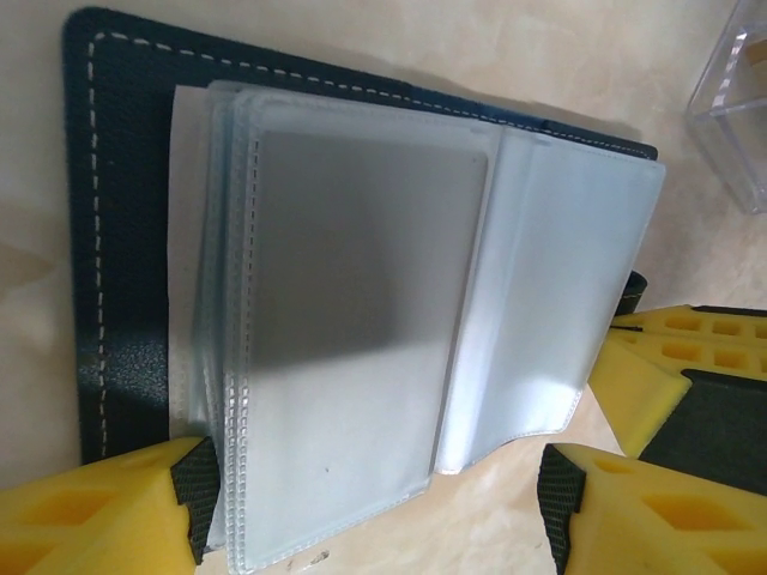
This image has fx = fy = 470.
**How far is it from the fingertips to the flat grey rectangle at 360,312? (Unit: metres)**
0.030 m

